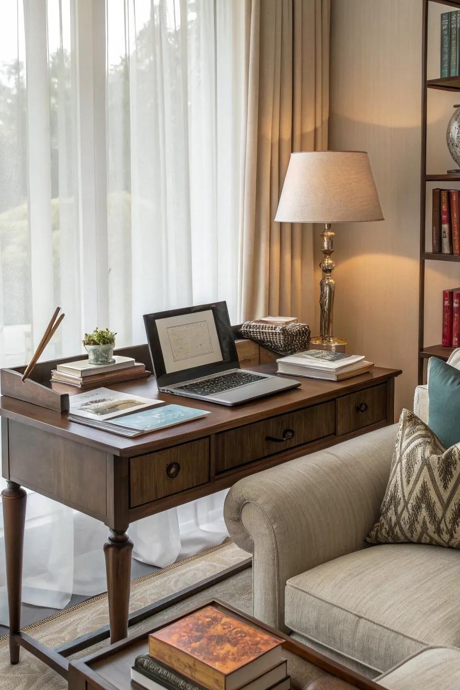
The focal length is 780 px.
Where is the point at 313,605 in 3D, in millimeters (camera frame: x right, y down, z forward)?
(182, 569, 1691)

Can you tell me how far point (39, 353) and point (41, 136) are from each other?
31.8 inches

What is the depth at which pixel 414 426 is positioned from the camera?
1.94 metres

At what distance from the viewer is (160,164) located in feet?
9.21

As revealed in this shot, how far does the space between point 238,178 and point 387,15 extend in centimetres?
89

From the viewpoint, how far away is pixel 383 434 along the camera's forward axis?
2.20m

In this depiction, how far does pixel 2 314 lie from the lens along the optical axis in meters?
2.43

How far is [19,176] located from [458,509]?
162 centimetres

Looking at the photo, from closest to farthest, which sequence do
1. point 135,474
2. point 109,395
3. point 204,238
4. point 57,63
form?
point 135,474 < point 109,395 < point 57,63 < point 204,238

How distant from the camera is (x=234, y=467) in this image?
2.03 meters

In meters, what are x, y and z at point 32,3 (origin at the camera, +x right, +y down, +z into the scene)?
(-0.60, -1.03, 2.37)

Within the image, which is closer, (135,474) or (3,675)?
(135,474)

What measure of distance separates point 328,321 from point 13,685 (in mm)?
1553

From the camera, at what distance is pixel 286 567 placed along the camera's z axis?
5.80ft

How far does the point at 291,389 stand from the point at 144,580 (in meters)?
0.96

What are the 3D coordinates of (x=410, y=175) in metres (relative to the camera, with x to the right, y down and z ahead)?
(0.73, -0.68, 3.17)

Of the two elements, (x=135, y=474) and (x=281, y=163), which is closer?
(x=135, y=474)

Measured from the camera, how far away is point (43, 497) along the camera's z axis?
2.63 metres

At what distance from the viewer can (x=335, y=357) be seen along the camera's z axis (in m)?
2.48

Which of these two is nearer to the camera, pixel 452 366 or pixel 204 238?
pixel 452 366

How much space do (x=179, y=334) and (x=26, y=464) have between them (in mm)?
574

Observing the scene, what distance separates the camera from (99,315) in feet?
8.83

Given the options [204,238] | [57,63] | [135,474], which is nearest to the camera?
[135,474]
